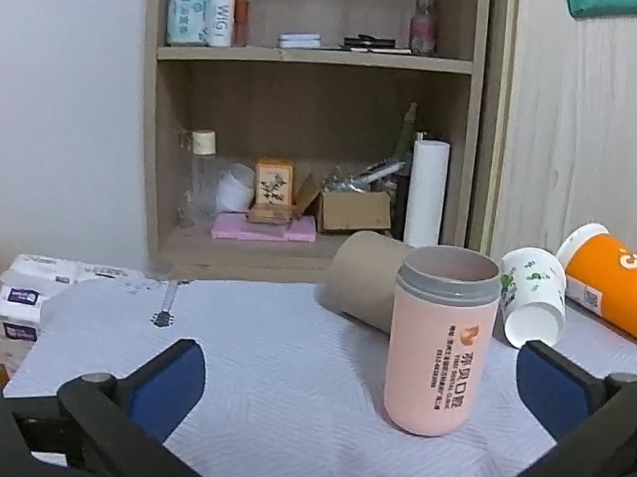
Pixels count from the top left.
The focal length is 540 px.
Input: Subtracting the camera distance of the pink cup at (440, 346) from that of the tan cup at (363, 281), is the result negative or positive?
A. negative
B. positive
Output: B
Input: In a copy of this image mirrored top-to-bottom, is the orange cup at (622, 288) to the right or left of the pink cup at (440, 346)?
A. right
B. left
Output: A
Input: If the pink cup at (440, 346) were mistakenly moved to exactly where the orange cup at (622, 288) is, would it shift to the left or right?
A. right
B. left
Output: A
